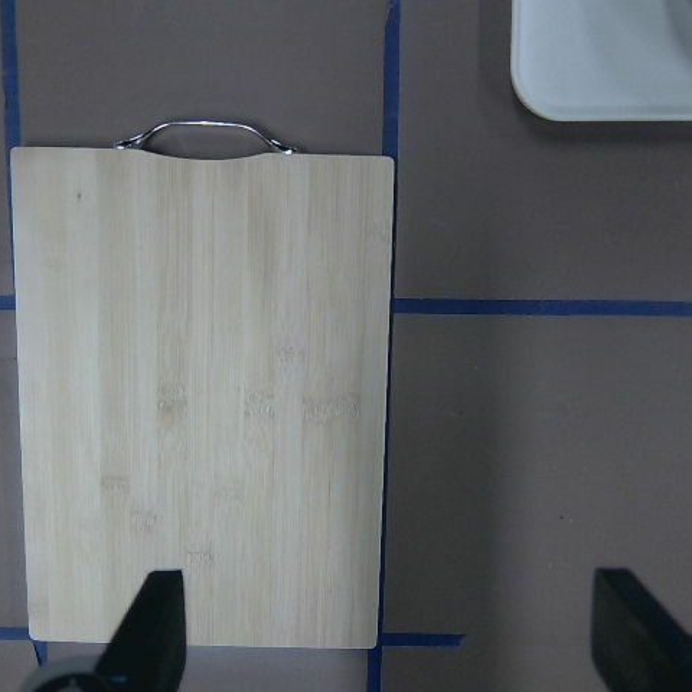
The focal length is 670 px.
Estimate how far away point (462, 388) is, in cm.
45.2
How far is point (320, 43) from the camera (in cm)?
42.3
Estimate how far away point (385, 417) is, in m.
0.445
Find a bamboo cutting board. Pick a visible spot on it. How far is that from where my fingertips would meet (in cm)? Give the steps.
Where the fingertips would meet: pixel (382, 588), depth ≈ 16.0 cm
Bamboo cutting board: pixel (203, 299), depth ≈ 43.2 cm
Forward = object depth - fingertip depth = 43.2 - 16.0 = 27.2 cm
Right of the fingertips ≈ -9.5 cm
Down from the fingertips ≈ -9.0 cm
Distance = sqrt(forward^2 + right^2 + down^2) = sqrt(27.2^2 + (-9.5)^2 + (-9.0)^2) = 30.2 cm
